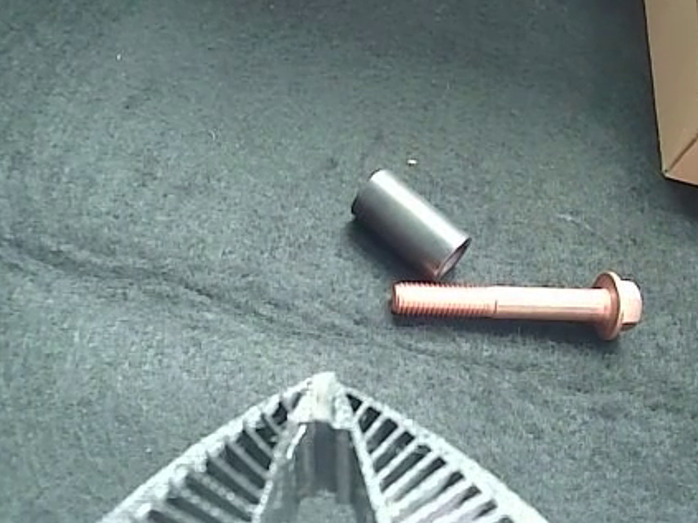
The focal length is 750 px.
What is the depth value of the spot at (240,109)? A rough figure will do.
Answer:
~26 centimetres.
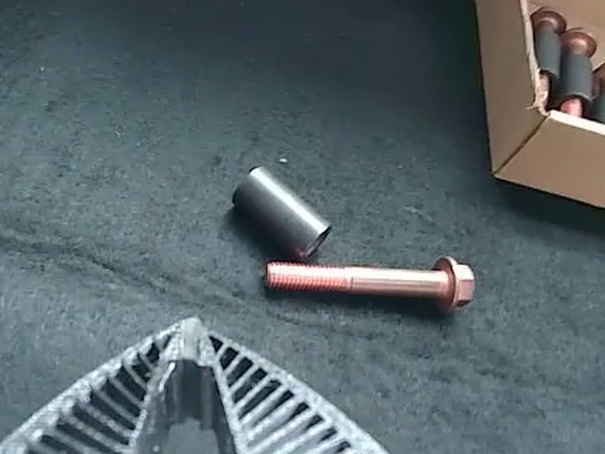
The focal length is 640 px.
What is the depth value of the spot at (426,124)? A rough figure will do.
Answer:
~30 centimetres.
